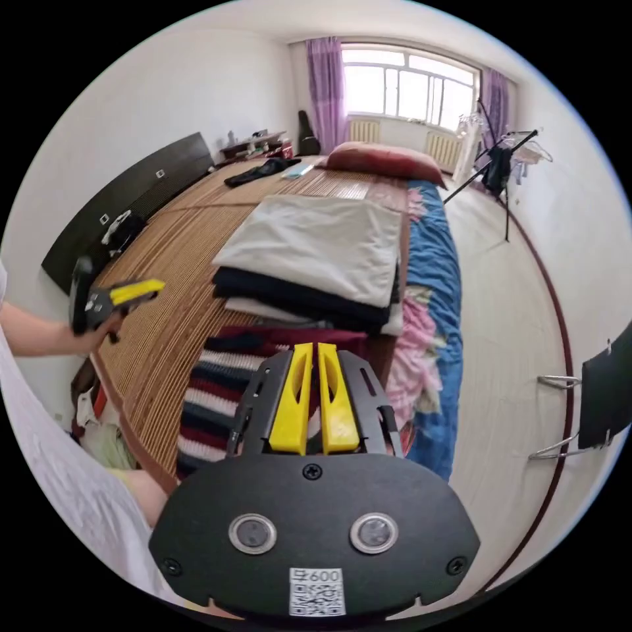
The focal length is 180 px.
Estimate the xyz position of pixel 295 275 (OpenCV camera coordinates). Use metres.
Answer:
(-0.041, -0.091, 0.344)

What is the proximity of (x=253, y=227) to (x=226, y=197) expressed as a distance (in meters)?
0.725

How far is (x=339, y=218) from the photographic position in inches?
15.66

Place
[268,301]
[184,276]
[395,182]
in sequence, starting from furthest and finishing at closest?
[395,182]
[184,276]
[268,301]

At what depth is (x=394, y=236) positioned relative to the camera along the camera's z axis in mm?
376

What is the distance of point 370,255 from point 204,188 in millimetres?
1448

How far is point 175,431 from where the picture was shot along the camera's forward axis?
0.974ft

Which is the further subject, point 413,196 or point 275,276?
point 413,196

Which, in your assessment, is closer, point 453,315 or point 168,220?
point 453,315

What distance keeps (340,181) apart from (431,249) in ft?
1.918

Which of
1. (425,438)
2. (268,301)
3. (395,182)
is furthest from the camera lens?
(395,182)

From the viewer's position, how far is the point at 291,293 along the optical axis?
1.148 feet

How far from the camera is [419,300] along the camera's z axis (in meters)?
0.414

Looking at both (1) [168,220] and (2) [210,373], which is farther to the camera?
(1) [168,220]

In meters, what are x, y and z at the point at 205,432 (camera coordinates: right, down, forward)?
(-0.184, 0.180, 0.239)

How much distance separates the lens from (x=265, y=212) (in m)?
0.433

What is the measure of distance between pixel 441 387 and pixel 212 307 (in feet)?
1.844

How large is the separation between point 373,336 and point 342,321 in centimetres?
8.3

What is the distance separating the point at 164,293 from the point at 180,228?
0.493m

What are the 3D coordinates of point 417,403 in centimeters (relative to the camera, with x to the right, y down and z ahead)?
(19.1, 15.2, 29.9)

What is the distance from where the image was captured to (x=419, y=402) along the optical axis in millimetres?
300

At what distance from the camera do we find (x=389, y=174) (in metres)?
0.755

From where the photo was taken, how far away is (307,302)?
0.346 m
